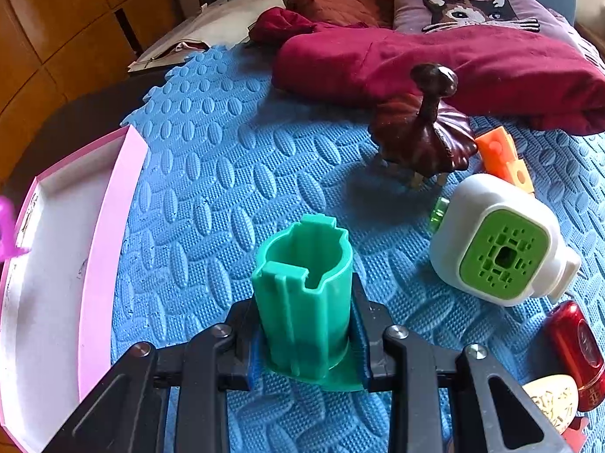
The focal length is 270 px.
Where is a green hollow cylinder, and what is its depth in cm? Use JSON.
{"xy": [301, 278], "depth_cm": 7.0}
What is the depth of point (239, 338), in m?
0.08
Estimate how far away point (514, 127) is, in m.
0.17
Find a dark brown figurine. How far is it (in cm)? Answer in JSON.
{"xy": [425, 136], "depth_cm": 12.7}
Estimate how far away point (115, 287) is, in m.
0.14
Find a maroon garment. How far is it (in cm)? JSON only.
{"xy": [517, 74], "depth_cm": 13.0}
